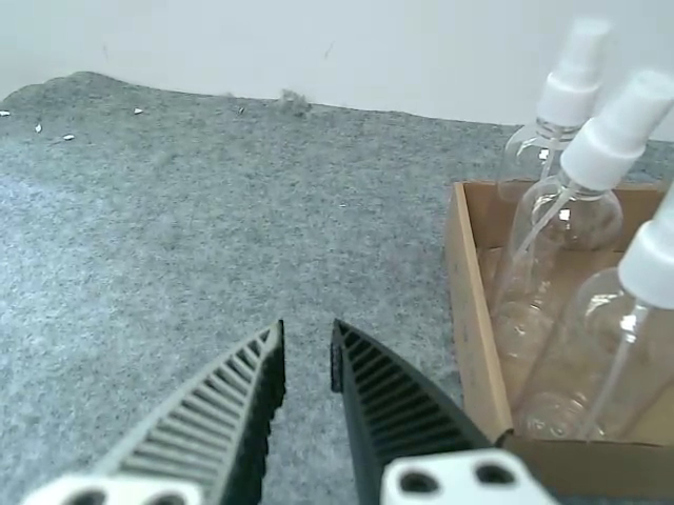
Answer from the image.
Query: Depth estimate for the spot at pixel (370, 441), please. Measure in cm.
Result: 9.2
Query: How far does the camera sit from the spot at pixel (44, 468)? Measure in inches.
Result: 8.8
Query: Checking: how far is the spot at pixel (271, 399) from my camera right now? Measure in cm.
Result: 11.5
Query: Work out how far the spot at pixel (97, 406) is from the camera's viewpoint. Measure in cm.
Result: 24.1
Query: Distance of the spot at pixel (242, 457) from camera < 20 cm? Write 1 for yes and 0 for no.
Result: 1
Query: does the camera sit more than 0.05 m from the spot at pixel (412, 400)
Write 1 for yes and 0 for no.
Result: 1
